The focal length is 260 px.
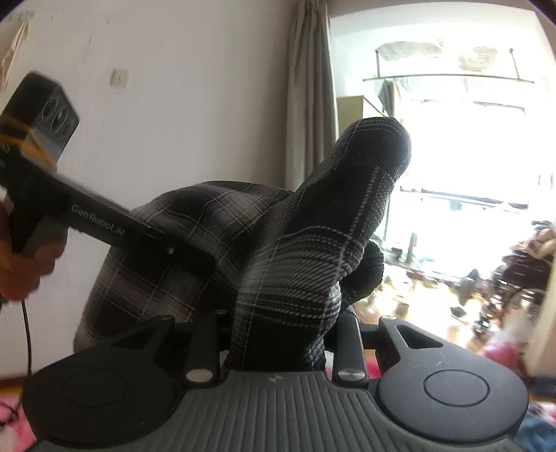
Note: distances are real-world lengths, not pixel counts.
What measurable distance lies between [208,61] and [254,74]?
0.296 metres

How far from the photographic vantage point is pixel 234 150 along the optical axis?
126.1 centimetres

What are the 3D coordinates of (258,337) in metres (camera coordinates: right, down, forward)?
(-0.007, 0.029, 0.073)

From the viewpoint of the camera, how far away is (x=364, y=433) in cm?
3.9

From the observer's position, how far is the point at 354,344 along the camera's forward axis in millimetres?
72

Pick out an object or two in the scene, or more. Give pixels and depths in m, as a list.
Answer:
- smooth painted wall (181, 104): 1.032 m

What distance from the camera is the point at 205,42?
3.354 feet

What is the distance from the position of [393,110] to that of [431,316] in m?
1.779

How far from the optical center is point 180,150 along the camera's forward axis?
107.6cm

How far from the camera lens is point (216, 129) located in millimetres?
1177

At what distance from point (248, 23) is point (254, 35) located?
9.8cm

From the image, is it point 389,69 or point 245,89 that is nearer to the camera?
point 245,89

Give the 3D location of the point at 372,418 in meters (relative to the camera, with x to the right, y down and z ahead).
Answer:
(0.020, 0.038, 0.043)

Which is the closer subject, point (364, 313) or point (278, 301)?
point (278, 301)

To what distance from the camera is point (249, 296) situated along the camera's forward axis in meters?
0.078

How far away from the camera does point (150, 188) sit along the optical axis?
101.0cm

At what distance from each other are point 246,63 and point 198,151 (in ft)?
1.989

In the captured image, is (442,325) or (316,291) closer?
(316,291)
